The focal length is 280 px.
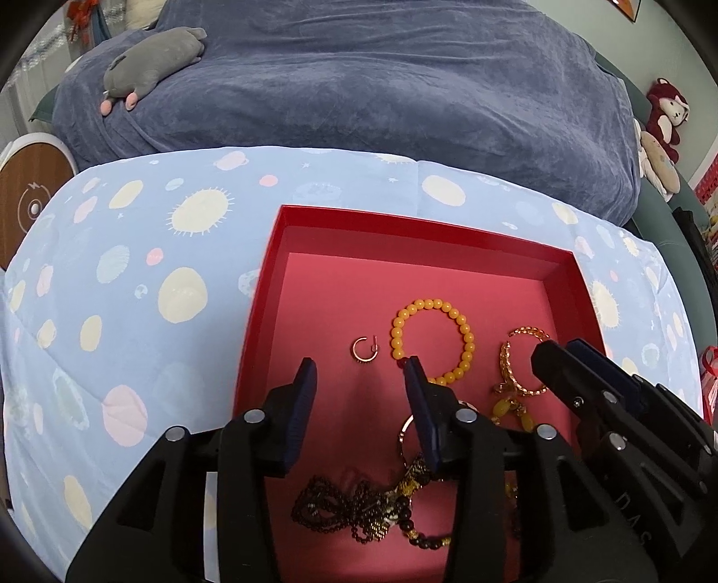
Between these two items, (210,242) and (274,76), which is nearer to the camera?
(210,242)

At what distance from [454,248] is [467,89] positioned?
2.495 feet

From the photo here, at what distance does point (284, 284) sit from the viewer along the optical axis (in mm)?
192

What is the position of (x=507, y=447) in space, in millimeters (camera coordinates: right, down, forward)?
(44, 47, 64)

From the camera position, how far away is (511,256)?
20.0 cm

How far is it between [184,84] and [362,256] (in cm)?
82.6

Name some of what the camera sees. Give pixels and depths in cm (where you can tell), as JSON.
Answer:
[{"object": "dark blue blanket", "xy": [382, 81], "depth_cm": 55.5}, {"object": "small gold hoop earring", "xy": [364, 350]}, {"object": "red tray", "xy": [269, 265], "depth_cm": 15.3}, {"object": "orange bead bracelet", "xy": [433, 339]}, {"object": "spotted blue cloth", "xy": [135, 251], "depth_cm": 19.3}, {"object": "grey plush toy", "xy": [153, 58]}]

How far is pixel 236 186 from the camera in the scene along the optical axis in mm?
244

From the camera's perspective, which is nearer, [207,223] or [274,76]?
[207,223]

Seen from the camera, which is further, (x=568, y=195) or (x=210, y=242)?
(x=568, y=195)

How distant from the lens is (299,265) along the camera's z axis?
0.202 metres

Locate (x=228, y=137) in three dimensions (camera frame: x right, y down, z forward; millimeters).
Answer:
(-348, -408, 589)

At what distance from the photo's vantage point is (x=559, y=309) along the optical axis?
0.653 ft

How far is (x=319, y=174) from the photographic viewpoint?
0.264 m

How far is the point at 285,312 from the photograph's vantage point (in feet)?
0.597

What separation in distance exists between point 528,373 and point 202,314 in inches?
9.78

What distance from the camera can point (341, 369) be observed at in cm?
16.9

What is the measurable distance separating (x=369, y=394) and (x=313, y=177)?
211mm
